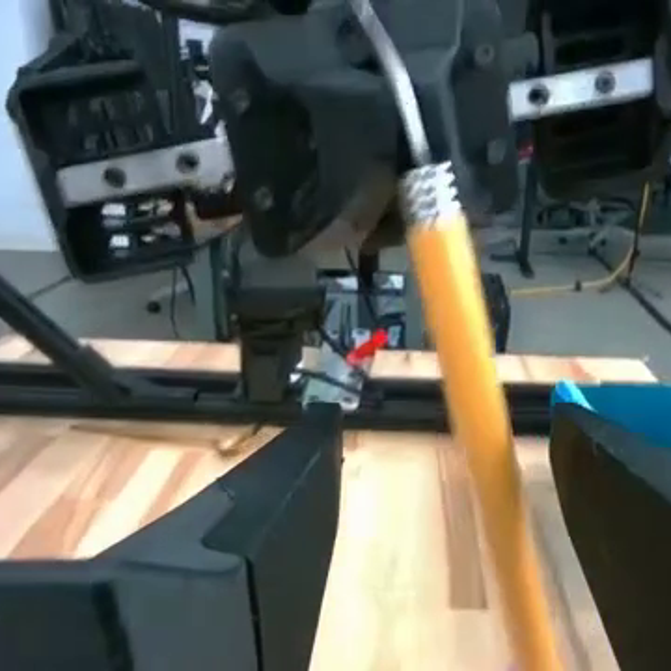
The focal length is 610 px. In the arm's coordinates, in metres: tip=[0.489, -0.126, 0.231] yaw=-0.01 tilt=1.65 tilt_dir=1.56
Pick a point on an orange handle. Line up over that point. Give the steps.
Orange handle: at (461, 373)
Going straight down, the gripper lands at: (460, 432)
Gap right in the image ≈ -0.002 m
Gap up in the image ≈ -0.001 m
Image right, in the arm's axes = (cos(yaw), sin(yaw)) = (cos(-0.01), sin(-0.01)) = (1.000, -0.010)
Image up, in the arm's axes = (-sin(yaw), cos(yaw)) = (0.010, 1.000)
Move = gap right * image right + gap up * image up = -0.002 * (1.000, -0.010) + (-0.001) * (0.010, 1.000) = (-0.002, -0.001) m
New position = tip + move = (0.489, -0.126) + (-0.002, -0.001) = (0.487, -0.127) m
Length of the move = sqrt((-0.002)^2 + (-0.001)^2) = 0.002 m
Already lined up (within 0.02 m)? 0.002 < 0.02, so yes
